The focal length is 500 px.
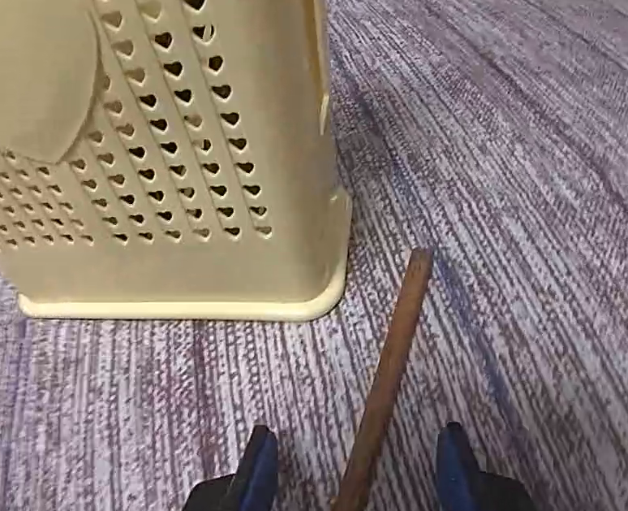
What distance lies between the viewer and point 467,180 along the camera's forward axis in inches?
7.46

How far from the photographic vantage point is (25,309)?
176mm

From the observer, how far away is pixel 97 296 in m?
0.17

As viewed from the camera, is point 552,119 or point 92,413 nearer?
point 92,413

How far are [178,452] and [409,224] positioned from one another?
0.11m

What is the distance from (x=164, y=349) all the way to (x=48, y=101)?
0.288 feet

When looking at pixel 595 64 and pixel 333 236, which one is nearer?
pixel 333 236

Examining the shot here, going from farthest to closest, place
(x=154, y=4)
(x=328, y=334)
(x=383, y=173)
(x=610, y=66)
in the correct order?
(x=610, y=66)
(x=383, y=173)
(x=328, y=334)
(x=154, y=4)

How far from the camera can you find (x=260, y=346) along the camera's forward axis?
0.497 ft

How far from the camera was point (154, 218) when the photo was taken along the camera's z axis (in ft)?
0.43

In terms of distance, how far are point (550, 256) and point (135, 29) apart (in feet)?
0.47

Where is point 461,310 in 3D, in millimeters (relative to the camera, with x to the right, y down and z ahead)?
(45, 17, 149)

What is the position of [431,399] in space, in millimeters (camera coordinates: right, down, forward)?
(32, 39, 131)

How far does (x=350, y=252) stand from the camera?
0.17 m

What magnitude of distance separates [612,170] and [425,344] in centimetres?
11.8

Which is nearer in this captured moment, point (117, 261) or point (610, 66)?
point (117, 261)

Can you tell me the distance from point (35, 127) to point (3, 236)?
0.06 meters

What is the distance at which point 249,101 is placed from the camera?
100 millimetres

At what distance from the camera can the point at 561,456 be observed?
0.370ft

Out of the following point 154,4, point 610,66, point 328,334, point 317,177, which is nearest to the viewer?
point 154,4

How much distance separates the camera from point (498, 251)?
0.535 feet

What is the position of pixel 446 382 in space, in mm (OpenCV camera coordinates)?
(37, 35, 134)

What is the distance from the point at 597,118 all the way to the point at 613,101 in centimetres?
2.5
